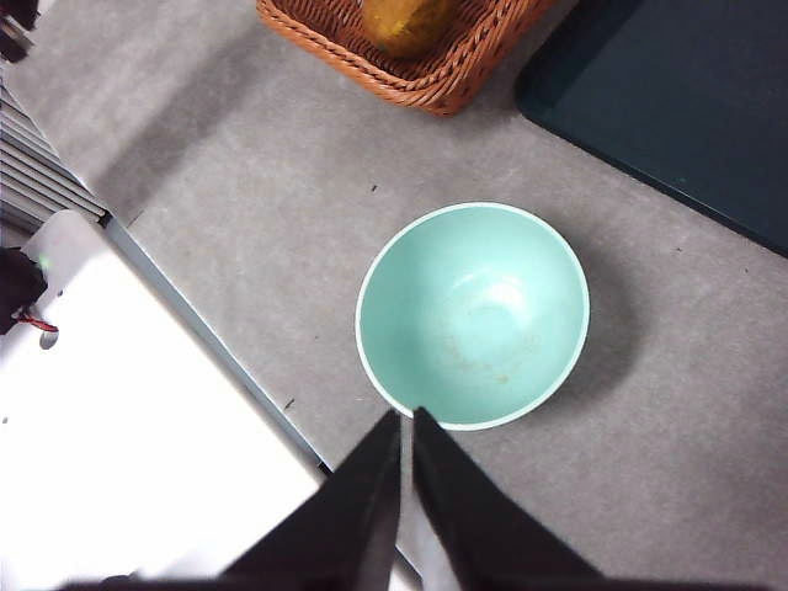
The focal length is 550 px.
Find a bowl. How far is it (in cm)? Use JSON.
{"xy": [474, 315], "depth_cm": 33.4}
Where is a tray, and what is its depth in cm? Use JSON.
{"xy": [676, 99], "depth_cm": 33.4}
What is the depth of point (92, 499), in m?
0.380
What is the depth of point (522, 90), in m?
0.372
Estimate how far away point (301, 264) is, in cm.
39.0
